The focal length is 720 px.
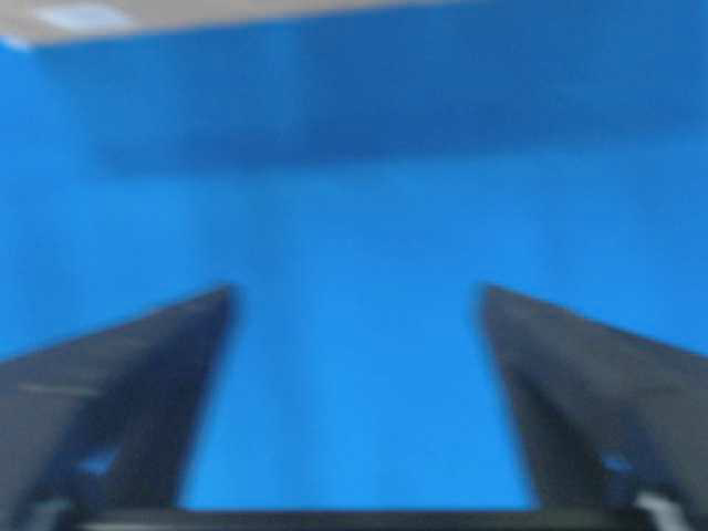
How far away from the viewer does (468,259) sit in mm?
259

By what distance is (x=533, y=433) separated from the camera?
129mm

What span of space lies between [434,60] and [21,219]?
158 mm

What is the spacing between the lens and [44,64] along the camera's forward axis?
0.819ft

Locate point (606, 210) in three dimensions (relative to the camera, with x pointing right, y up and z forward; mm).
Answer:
(91, 23, 255)

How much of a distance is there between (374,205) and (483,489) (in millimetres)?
117

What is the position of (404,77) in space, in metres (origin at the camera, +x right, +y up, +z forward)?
(0.019, 0.069, 0.249)

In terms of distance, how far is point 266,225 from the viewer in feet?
0.848

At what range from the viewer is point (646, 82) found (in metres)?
0.247

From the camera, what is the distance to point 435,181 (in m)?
0.255

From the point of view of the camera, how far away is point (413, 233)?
258mm

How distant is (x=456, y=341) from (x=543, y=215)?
5.5cm

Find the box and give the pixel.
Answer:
(165, 12)

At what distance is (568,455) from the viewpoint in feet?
0.397

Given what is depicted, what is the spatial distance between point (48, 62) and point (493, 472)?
0.723ft
